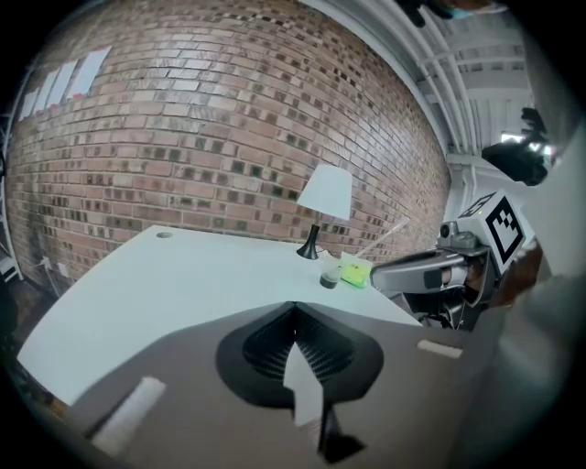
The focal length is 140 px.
Give the pixel coordinates of a brick wall. x=182, y=137
Depth to the yellow-green tissue pack, please. [m] Round it. 0.44 m
